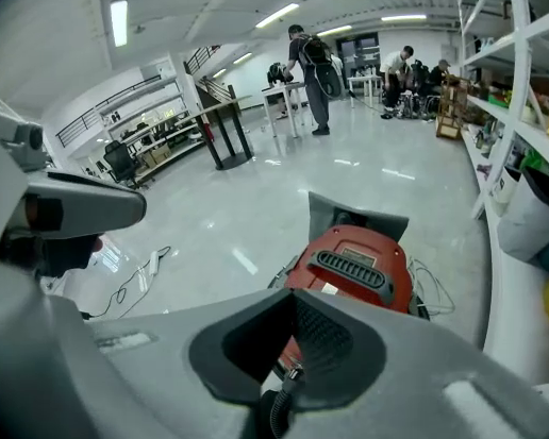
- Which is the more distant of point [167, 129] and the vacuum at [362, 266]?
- point [167, 129]
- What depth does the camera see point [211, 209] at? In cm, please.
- about 134.1 cm
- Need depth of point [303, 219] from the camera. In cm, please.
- about 95.2 cm
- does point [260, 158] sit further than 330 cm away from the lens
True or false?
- false
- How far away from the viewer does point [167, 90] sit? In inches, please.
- about 119.0 in
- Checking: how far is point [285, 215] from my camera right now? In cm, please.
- about 103.1 cm
